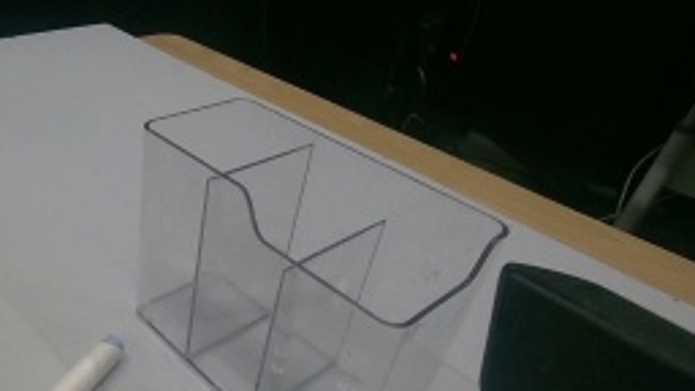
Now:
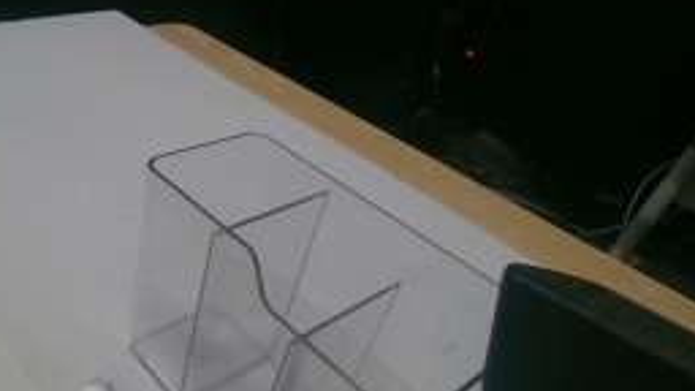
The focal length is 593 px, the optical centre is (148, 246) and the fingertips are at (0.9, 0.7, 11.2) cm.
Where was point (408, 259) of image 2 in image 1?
[393, 195]
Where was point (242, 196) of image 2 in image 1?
[235, 149]
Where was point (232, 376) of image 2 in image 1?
[235, 332]
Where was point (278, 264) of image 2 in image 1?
[272, 215]
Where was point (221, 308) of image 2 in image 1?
[221, 273]
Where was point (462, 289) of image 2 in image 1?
[443, 215]
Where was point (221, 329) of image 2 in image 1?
[222, 292]
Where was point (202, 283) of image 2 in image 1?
[200, 234]
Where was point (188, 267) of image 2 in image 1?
[187, 216]
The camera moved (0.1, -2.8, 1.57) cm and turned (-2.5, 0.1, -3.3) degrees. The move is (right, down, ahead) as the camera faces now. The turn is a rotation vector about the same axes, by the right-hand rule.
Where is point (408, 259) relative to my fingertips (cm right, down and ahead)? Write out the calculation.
In image 1: (393, 195)
Lens distortion: small
Corrected for the turn = (393, 195) rotated by (2.5, -0.1, 3.3) degrees = (396, 183)
Disparity in y = 183 - 259 = -76 px
Pixels from centre = 183 - 246 = -63 px
Depth = (focal length × move down - pixels from centre × move ahead) / disparity = (593 × (-2.8) - (-63) × 1.57) / (-76) = (-1660.4 - (-98.91)) / (-76) = -1561.49 / (-76) = 20.5 cm
Right of the camera = (x - centre x) × depth / focal length = (408 - 148) × 20.5 / 593 = 9.0 cm
Down from the camera = (y - centre y) × depth / focal length = (259 - 246) × 20.5 / 593 = 0.4 cm
Offset = (right, down, depth) - fingertips = (9.0, 0.4, 20.5) - (0.9, 0.7, 11.2) = (8.1, -0.3, 9.3) cm
Would the fingertips close on that exact spot? no
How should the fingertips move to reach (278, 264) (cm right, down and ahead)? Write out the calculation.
In image 1: (272, 215)
Lens distortion: small
Corrected for the turn = (272, 215) rotated by (2.5, -0.1, 3.3) degrees = (274, 196)
Disparity in y = 196 - 264 = -68 px
Pixels from centre = 196 - 246 = -50 px
Depth = (focal length × move down - pixels from centre × move ahead) / disparity = (593 × (-2.8) - (-50) × 1.57) / (-68) = (-1660.4 - (-78.5)) / (-68) = -1581.9 / (-68) = 23.3 cm
Right of the camera = (x - centre x) × depth / focal length = (278 - 148) × 23.3 / 593 = 5.1 cm
Down from the camera = (y - centre y) × depth / focal length = (264 - 246) × 23.3 / 593 = 0.7 cm
Offset = (right, down, depth) - fingertips = (5.1, 0.7, 23.3) - (0.9, 0.7, 11.2) = (4.2, 0.0, 12.1) cm
Would the fingertips close on that exact spot? no
